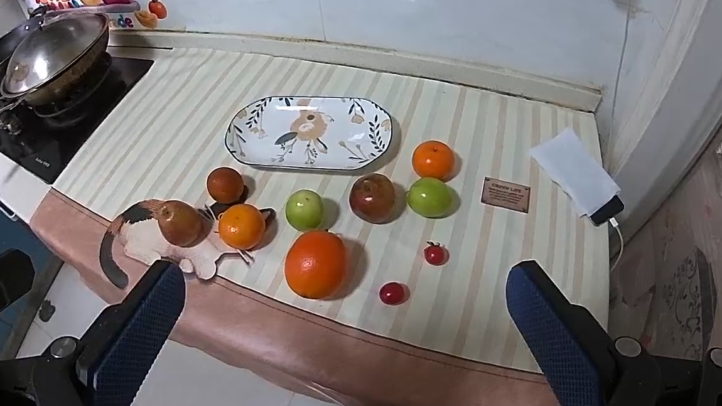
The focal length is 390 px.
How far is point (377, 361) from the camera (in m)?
0.405
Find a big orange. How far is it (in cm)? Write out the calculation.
Pixel: (317, 257)
Edges: (315, 230), (315, 299)
Span in the image = 299 - 230 = 69 px
Real span: about 8.3 cm
Distance = focal length * real span / span in the image = 390 * 8.3 / 69 = 46.9 cm
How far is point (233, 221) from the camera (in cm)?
49.5
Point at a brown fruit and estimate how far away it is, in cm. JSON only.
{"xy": [223, 183], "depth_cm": 54.4}
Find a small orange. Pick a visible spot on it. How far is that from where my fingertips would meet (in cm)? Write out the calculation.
Where the fingertips would meet: at (349, 259), depth: about 12.9 cm
Small orange: at (241, 223), depth: about 49.4 cm
Forward = object depth - fingertip depth = 49.4 - 12.9 = 36.5 cm
Right of the fingertips: about -13.9 cm
Down from the fingertips: about 5.8 cm
Straight-line distance = sqrt(forward^2 + right^2 + down^2) = sqrt(36.5^2 + (-13.9)^2 + 5.8^2) = 39.5 cm
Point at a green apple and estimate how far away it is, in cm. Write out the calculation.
Pixel: (304, 209)
Edges: (285, 212), (323, 208)
Span in the image = sqrt((323 - 285)^2 + (212 - 208)^2) = 38 px
Real span: about 5.0 cm
Distance = focal length * real span / span in the image = 390 * 5.0 / 38 = 51.3 cm
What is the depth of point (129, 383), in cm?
7.3
